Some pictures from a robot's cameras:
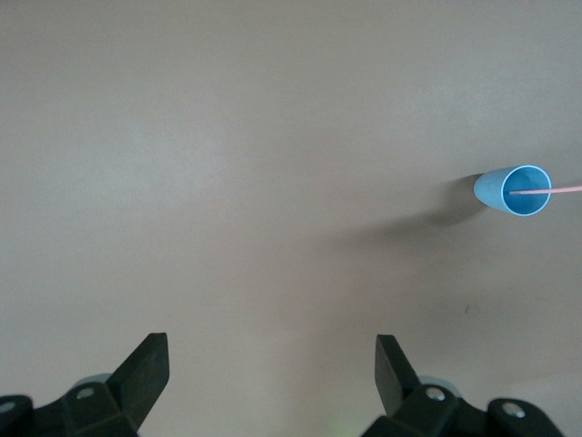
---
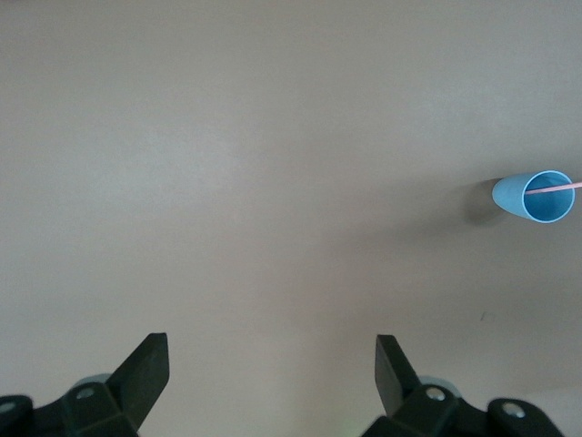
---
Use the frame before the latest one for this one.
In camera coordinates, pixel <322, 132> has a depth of 24 inches.
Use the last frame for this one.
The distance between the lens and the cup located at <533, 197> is 24 inches.
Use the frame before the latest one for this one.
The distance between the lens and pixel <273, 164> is 24 inches.
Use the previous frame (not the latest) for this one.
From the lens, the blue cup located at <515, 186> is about 24 inches away.
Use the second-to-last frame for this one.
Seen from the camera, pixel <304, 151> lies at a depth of 24 inches.
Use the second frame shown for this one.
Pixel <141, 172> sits 24 inches from the camera.
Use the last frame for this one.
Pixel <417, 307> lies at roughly 26 inches from the camera.
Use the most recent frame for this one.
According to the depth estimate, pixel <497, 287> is 25 inches from the camera.
